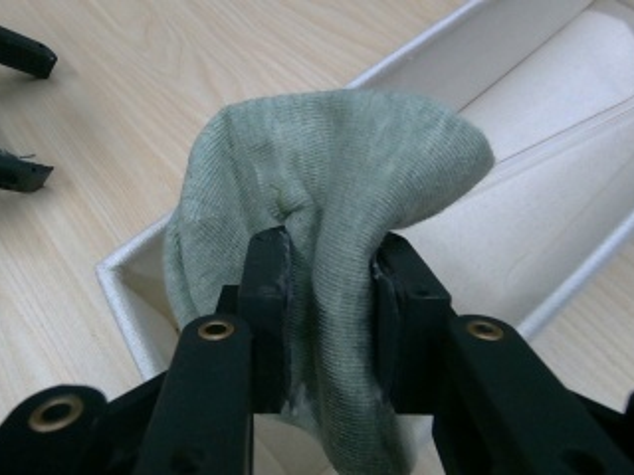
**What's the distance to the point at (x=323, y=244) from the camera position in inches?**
Around 3.7 inches.

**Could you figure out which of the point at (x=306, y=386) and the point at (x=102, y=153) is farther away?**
The point at (x=102, y=153).

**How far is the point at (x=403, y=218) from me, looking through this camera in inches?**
Around 3.7 inches.

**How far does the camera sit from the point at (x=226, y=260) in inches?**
Around 4.1 inches.

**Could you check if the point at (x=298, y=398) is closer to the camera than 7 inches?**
Yes.

